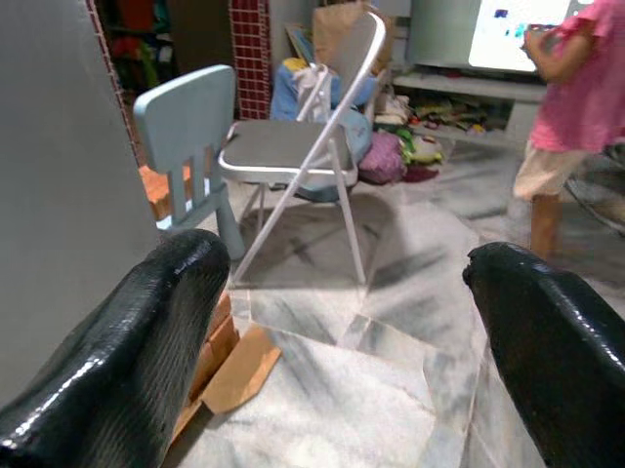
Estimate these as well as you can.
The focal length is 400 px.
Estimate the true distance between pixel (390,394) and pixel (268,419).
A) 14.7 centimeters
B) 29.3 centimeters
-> B
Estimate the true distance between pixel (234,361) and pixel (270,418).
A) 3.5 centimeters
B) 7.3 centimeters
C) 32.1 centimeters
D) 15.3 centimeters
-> D
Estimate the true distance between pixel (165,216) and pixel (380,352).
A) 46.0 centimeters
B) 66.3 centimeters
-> B
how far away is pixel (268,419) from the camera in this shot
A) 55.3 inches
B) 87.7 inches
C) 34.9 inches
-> C
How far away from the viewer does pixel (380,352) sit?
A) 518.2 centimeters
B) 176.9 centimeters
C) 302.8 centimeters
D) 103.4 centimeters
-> D
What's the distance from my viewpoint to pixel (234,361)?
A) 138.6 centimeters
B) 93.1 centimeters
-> B
